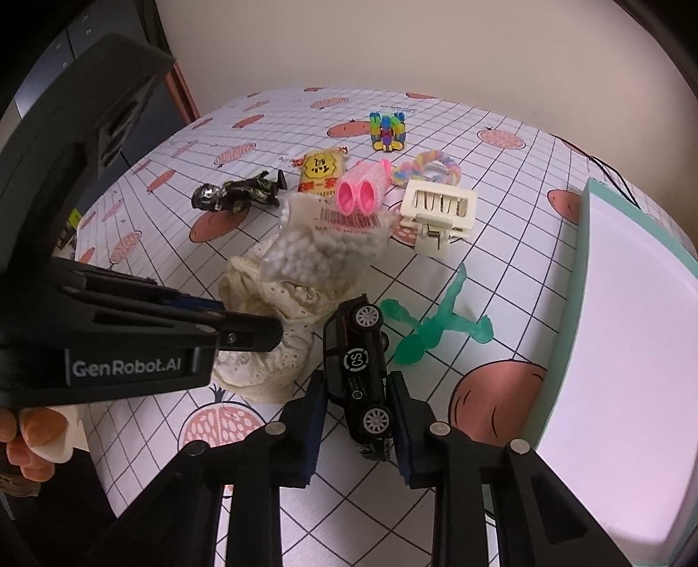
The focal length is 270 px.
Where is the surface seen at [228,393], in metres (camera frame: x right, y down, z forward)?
(-0.074, 0.051, 0.141)

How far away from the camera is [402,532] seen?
0.307 ft

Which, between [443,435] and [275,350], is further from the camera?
[275,350]

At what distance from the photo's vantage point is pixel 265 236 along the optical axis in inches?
8.19

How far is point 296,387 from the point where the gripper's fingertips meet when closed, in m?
0.034

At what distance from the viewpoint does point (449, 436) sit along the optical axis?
2.82 inches

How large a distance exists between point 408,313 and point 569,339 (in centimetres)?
9.7

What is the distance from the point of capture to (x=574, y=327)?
110 millimetres

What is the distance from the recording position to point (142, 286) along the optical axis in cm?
10.4

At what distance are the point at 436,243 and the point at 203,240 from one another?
0.208m

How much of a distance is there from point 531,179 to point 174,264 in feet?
1.206

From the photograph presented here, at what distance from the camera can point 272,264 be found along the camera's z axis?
0.405ft

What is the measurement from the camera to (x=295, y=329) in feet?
0.442

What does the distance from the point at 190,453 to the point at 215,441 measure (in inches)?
3.20

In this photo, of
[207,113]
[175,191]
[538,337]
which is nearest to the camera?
[538,337]

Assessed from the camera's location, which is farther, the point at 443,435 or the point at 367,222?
the point at 367,222

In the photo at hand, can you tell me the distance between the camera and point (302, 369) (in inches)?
5.52

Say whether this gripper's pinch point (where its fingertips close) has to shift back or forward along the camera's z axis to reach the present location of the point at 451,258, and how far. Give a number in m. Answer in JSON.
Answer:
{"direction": "forward", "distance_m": 0.042}

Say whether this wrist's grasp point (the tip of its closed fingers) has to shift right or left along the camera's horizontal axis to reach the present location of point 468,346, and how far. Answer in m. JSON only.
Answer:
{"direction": "right", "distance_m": 0.063}

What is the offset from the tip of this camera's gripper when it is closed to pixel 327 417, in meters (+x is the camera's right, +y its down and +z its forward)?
(-0.015, 0.020, 0.001)

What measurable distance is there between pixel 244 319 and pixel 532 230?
0.214m

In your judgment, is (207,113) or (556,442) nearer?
(556,442)

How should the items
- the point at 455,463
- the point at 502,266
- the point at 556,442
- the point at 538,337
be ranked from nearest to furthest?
the point at 455,463 < the point at 556,442 < the point at 538,337 < the point at 502,266

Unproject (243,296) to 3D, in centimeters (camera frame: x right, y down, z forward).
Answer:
(-5.8, -0.6, 13.3)

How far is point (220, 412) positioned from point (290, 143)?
1.090ft

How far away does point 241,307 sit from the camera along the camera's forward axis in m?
0.132

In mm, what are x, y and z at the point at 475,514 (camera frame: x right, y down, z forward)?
(27, 46, 42)
